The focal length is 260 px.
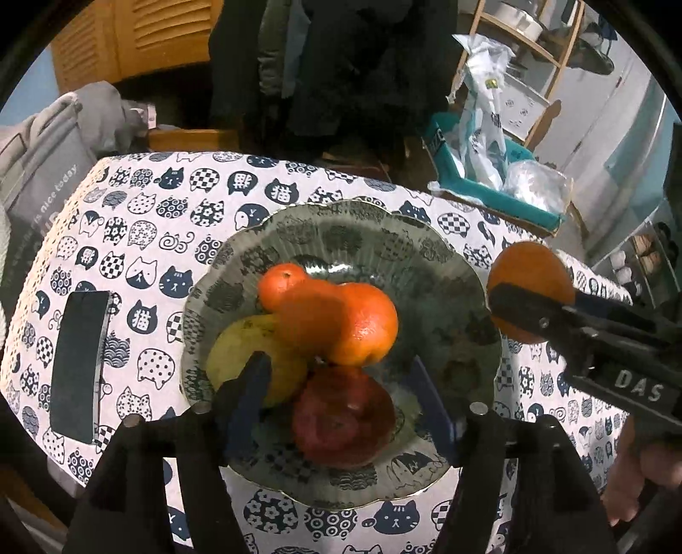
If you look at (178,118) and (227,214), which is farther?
(178,118)

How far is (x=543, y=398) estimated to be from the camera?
21.9 centimetres

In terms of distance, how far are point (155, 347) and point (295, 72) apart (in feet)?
1.498

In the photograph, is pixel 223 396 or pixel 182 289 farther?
pixel 182 289

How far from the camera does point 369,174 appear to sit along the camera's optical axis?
0.655 meters

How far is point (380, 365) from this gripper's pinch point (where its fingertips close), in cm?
9.7

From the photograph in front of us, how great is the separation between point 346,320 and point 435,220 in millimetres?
186

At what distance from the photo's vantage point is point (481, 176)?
448mm

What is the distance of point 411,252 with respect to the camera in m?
0.244

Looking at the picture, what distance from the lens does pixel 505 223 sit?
1.007 ft

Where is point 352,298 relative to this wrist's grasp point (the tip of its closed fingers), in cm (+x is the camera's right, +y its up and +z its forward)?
(1.0, 2.7, 5.4)

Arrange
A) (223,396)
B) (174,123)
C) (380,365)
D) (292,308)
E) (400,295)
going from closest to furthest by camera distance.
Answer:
(223,396) → (292,308) → (380,365) → (400,295) → (174,123)

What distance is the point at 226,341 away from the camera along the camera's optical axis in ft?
0.507

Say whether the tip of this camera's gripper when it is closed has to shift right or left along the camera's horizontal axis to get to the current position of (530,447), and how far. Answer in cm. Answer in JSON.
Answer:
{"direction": "right", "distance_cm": 6.0}

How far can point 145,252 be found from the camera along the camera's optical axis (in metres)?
0.229

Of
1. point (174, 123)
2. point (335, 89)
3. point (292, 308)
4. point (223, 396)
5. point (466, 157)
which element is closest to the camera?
point (223, 396)

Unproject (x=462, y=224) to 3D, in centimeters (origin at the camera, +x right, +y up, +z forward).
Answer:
(14.7, 7.5, 28.1)

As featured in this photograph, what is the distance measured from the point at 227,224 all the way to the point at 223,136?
479mm

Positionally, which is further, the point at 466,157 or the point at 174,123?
the point at 174,123

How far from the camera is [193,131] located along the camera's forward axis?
54.1 cm

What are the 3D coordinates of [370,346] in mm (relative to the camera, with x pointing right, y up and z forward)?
(22, -41, 177)

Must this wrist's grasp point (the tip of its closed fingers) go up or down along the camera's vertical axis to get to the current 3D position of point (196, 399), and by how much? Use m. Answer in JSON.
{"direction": "down", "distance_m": 0.039}

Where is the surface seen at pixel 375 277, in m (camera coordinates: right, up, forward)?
(0.036, 0.010, 0.257)

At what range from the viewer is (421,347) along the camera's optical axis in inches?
8.83

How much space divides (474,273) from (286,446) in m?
0.209

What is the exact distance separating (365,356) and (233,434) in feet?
0.399

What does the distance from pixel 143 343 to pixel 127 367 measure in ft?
0.098
